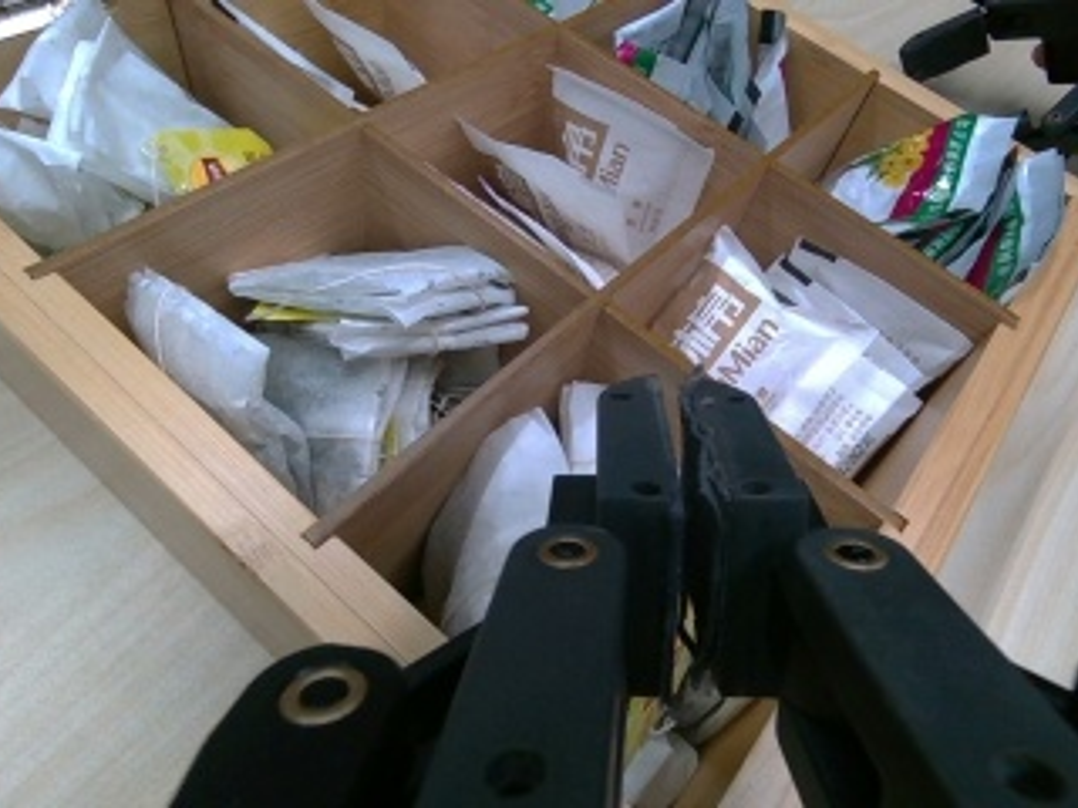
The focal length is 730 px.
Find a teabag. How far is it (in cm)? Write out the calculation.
Pixel: (207, 351)
Edge pixels: (130, 277), (305, 444)
Apparent size = sqrt((305 - 130)^2 + (444 - 277)^2) = 242 px
Real size ≈ 4.5 cm
Distance from the camera = focal length * real size / apparent size = 730 * 4.5 / 242 = 13.6 cm
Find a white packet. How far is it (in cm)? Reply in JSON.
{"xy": [389, 75], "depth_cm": 20.3}
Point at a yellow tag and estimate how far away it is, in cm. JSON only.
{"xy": [200, 153], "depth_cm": 16.0}
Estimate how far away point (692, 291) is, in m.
0.179
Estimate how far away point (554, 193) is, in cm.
18.3
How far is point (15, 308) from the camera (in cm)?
11.9
